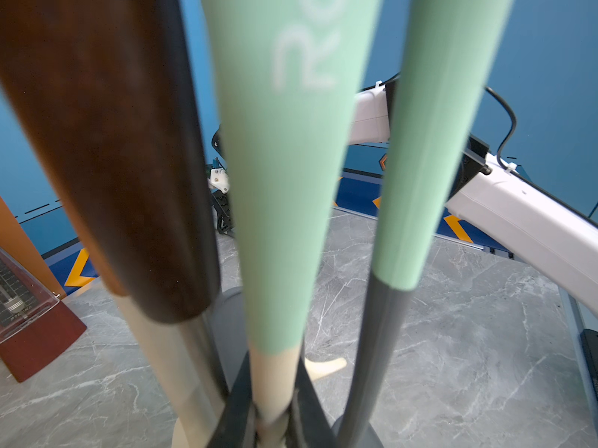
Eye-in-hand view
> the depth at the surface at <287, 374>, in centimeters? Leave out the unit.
6.3
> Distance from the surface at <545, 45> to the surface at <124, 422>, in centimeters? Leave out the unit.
81.2
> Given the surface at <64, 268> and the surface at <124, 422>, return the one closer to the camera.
surface at <124, 422>
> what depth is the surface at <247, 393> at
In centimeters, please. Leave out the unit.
7.2
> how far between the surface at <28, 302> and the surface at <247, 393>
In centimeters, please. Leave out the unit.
43.3
